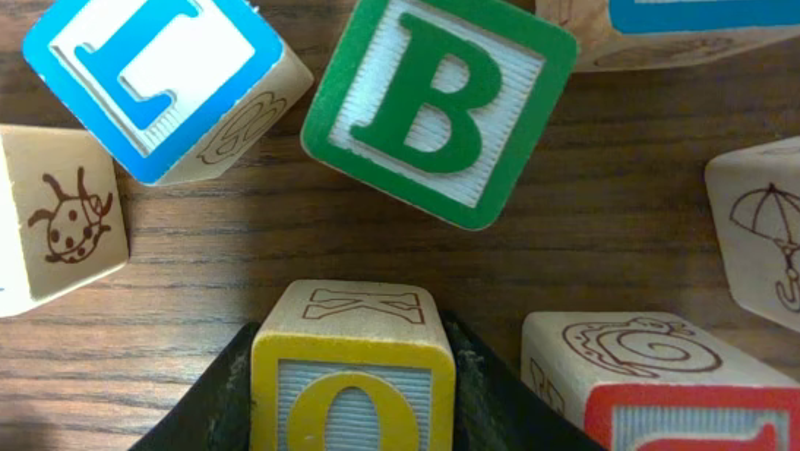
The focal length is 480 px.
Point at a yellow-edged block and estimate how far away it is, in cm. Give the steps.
Pixel: (353, 368)
Edges: (252, 365), (454, 365)
Span in the image = 454 - 252 = 202 px
Physical span ~ 3.0 cm
Distance = focal length * physical span / span in the image = 480 * 3.0 / 202 = 7.1 cm
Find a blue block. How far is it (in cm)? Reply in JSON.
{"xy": [126, 54], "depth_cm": 6.9}
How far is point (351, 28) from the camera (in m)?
0.07
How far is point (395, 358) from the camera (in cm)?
6.9
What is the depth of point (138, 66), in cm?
6.9
